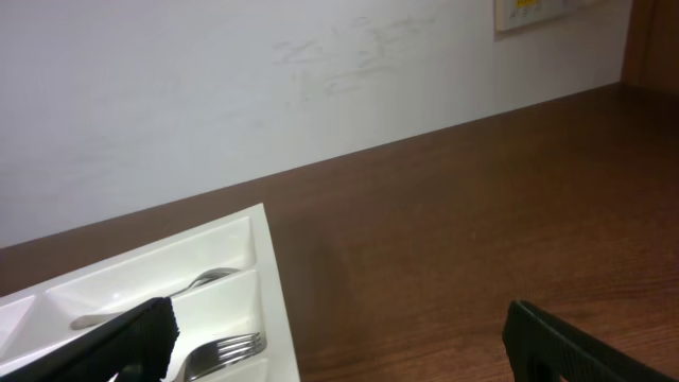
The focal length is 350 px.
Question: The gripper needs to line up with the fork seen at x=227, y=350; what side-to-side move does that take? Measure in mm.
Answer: Just about 94 mm to the left.

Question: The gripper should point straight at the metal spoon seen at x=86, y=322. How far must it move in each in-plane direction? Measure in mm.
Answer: It needs 279 mm to the left and 220 mm down.

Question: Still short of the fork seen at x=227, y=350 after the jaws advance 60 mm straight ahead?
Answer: yes

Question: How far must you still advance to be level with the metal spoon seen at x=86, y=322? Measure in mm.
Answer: It's 209 mm.

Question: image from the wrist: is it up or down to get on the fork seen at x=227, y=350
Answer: Down, toward the fork seen at x=227, y=350.

